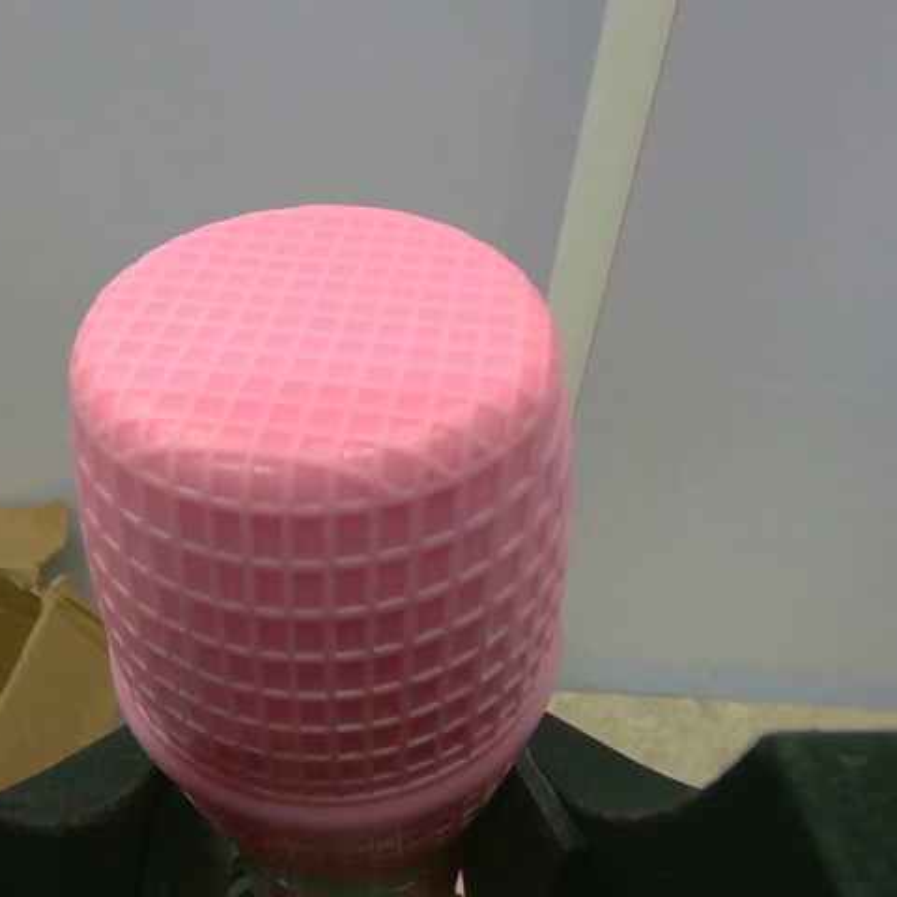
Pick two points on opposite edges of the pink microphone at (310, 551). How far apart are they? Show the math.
True size ≈ 4.0 cm
Edge pixels: (88, 551), (567, 551)
Apparent size = 567 - 88 = 479 px
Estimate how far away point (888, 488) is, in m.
0.45
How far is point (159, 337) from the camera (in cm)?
6.2
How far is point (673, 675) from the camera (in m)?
0.55
